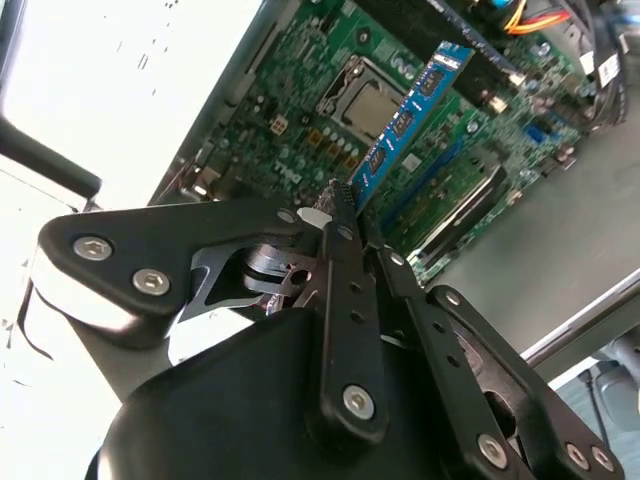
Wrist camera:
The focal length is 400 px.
Q: Estimate the camera's range to the motherboard at pixel (300, 111).
A: 31.5 centimeters
Q: I need the actual distance from the motherboard at pixel (300, 111) to pixel (490, 414), not the on-screen one.
A: 27.7 centimeters
Q: Can you tell how far pixel (191, 383) is from the camera?
A: 6.3 centimeters
Q: Give me the depth of pixel (384, 84).
A: 30.2 centimeters
Q: I need the actual distance from pixel (191, 383) to pixel (505, 78), not the on-screen one.
A: 30.9 centimeters
Q: Depth-wise, which is further back, pixel (583, 442) or pixel (90, 21)?
A: pixel (90, 21)
Q: what is distance between pixel (583, 442) and pixel (384, 84)
A: 26.9 centimeters
Q: Pixel (505, 78) or pixel (301, 462): which one is farther away from the camera?
A: pixel (505, 78)
